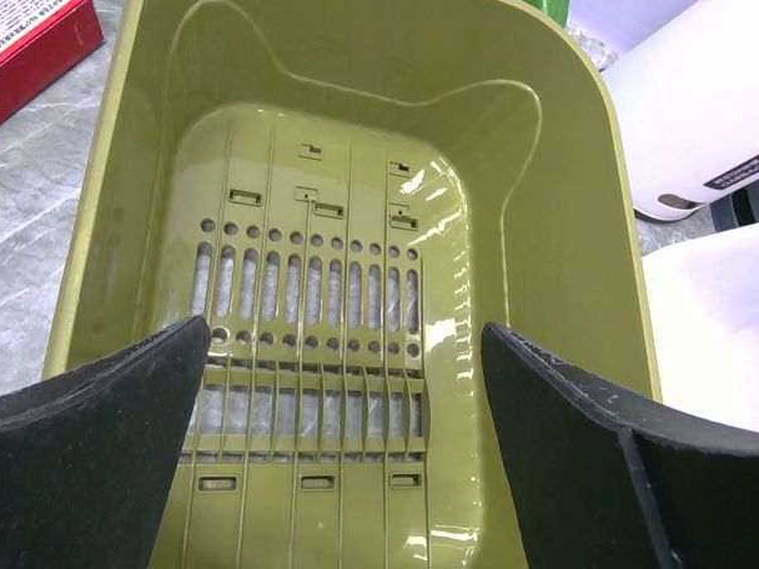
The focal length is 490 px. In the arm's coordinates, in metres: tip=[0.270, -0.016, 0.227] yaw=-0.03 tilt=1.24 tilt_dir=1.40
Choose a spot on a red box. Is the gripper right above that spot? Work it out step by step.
Red box: at (31, 25)
Going straight down, the gripper lands at: (246, 388)
Gap right in the image ≈ -0.163 m
Gap up in the image ≈ 0.222 m
Image right, in the arm's axes = (cos(yaw), sin(yaw)) = (cos(-0.03), sin(-0.03)) = (1.000, -0.030)
Image up, in the arm's axes = (-sin(yaw), cos(yaw)) = (0.030, 1.000)
Move = gap right × image right + gap up × image up = -0.163 × (1.000, -0.030) + 0.222 × (0.030, 1.000) = (-0.156, 0.227) m
New position = tip + move = (0.270, -0.016) + (-0.156, 0.227) = (0.114, 0.211) m
Length of the move = √((-0.156)² + 0.227²) = 0.275 m
Lined up (within 0.02 m)? 0.275 ≥ 0.02, so no
